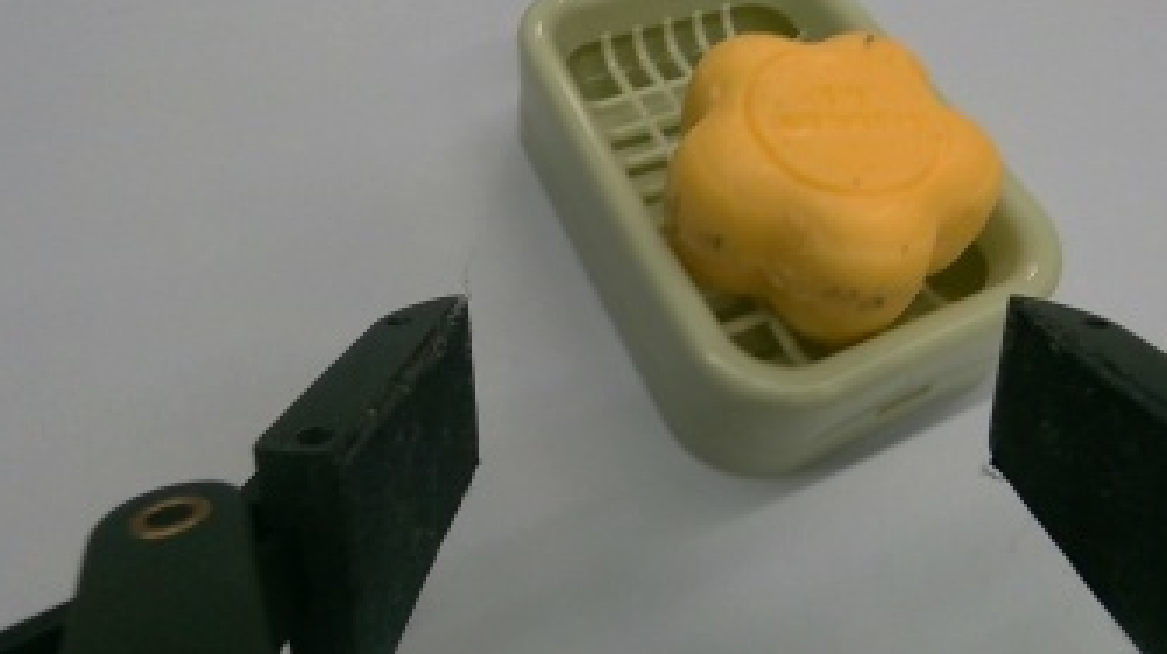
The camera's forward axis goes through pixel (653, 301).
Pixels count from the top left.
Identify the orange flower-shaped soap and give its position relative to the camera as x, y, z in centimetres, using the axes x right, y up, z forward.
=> (3.2, 2.2, 13.2)
